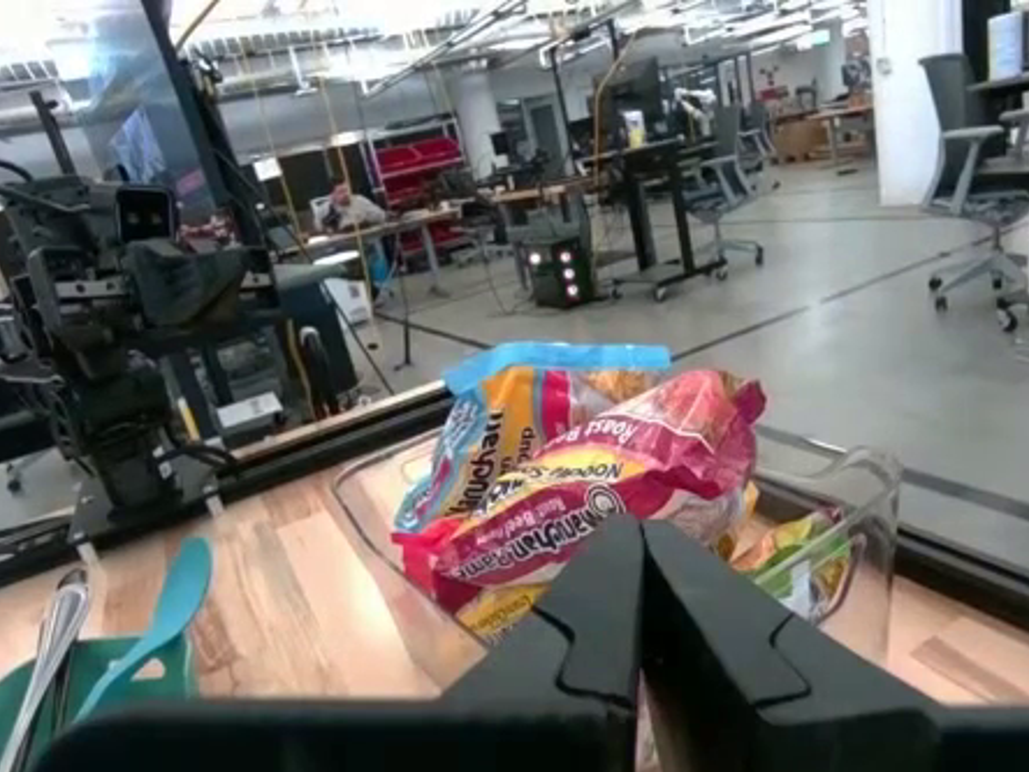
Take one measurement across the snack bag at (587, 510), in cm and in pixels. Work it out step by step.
Actual size ~ 15.2 cm
Edges: (426, 588), (752, 431)
Size in pixels = sqrt((752 - 426)**2 + (588 - 431)**2) = 362 px
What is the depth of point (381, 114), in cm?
470.6
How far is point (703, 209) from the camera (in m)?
5.230
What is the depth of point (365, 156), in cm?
462.1
